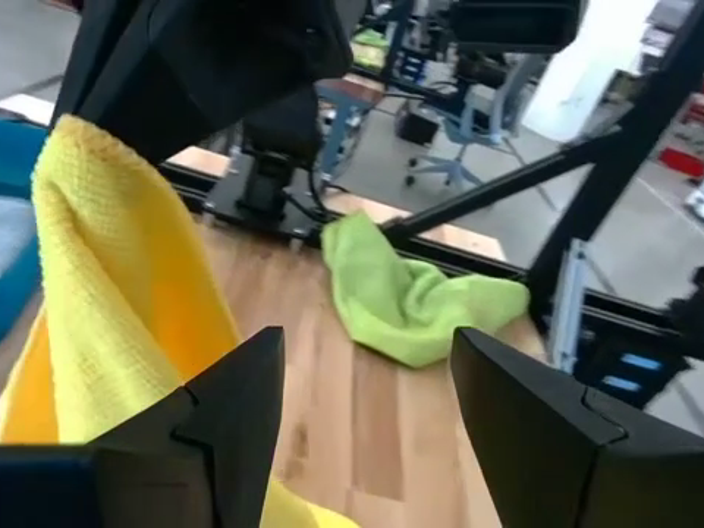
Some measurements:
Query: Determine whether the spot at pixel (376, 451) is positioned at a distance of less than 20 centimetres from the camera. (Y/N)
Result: N.
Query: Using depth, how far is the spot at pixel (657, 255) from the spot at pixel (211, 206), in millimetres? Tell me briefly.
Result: Straight-line distance, the spot at pixel (657, 255) to the spot at pixel (211, 206): 3953 millimetres.
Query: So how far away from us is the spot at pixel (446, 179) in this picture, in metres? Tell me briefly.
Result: The spot at pixel (446, 179) lies at roughly 3.494 metres from the camera.
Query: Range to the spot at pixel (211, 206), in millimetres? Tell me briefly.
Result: Along the camera's viewing axis, the spot at pixel (211, 206) is 555 millimetres out.
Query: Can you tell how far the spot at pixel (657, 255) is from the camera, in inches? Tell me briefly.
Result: The distance from the camera to the spot at pixel (657, 255) is 143.5 inches.
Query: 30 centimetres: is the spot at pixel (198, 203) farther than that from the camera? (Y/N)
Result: Y.
